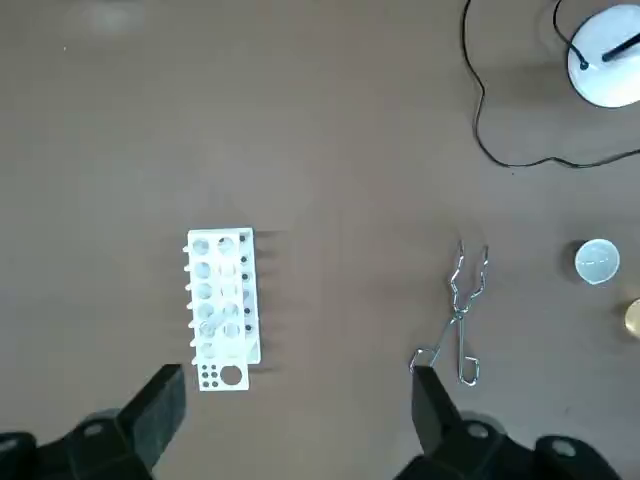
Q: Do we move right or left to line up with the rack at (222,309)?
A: Left
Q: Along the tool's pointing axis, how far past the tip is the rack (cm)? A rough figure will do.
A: 36 cm
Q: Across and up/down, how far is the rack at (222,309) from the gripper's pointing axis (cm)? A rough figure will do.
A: 13 cm left, 8 cm down
